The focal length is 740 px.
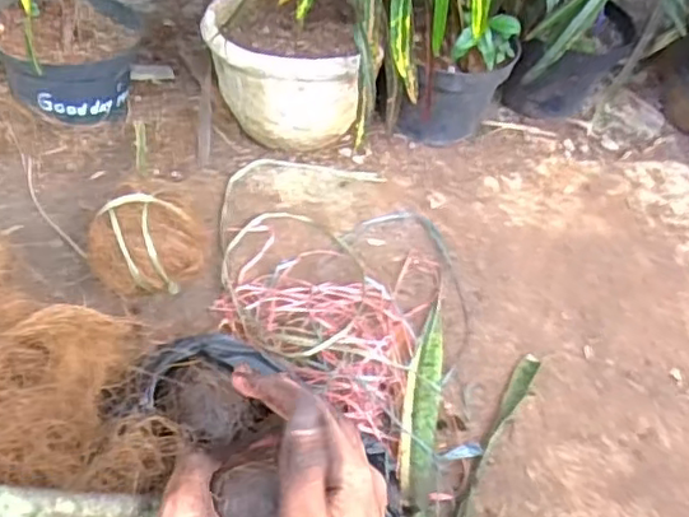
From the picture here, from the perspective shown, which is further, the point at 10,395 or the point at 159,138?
the point at 159,138

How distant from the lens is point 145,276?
706 millimetres

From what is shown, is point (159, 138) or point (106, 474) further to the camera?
point (159, 138)

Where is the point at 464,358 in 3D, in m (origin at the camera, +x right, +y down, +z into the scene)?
(0.123, 0.104, 0.785)

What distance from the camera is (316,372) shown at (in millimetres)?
694

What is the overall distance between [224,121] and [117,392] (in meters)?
0.50

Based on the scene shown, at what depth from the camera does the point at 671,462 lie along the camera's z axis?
75.3 cm

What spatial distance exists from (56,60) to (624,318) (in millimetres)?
723

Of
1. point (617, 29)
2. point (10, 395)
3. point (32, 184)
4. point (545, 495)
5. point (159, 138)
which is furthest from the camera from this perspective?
point (617, 29)

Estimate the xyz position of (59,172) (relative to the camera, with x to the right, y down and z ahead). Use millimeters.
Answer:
(-341, -103, 855)

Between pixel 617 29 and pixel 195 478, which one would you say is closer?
pixel 195 478

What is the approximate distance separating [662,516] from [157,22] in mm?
910

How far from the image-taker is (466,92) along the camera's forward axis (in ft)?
3.00

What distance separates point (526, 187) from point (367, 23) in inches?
13.48

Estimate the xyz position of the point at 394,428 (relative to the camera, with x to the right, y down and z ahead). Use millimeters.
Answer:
(45, 156, 688)

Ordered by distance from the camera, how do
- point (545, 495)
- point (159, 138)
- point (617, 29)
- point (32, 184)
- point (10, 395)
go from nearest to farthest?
1. point (10, 395)
2. point (545, 495)
3. point (32, 184)
4. point (159, 138)
5. point (617, 29)

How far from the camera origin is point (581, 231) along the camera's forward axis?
94.9 centimetres

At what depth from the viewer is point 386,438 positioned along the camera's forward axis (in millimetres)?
684

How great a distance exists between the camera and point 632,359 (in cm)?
81.5

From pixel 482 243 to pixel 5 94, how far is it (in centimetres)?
61.9

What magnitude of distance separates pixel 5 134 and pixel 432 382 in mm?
584

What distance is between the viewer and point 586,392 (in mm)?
778

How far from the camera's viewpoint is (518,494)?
69.5 centimetres
